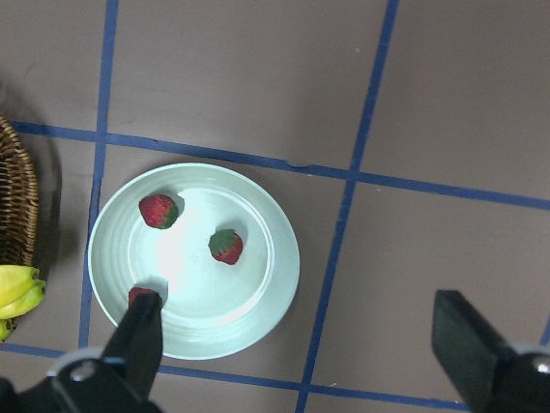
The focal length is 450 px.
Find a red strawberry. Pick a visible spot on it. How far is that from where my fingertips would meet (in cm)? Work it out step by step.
Where the fingertips would meet: at (296, 301), depth ≈ 15.9 cm
Red strawberry: at (224, 242), depth ≈ 42.2 cm
Ahead = object depth − fingertip depth = 42.2 − 15.9 = 26.3 cm
Right of the fingertips ≈ -4.8 cm
Down from the fingertips ≈ 0.8 cm
Straight-line distance = √(ahead² + right² + down²) = √(26.3² + (-4.8)² + 0.8²) = 26.7 cm
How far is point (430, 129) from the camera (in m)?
0.42
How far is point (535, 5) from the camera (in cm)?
39.9
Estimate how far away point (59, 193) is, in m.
0.43
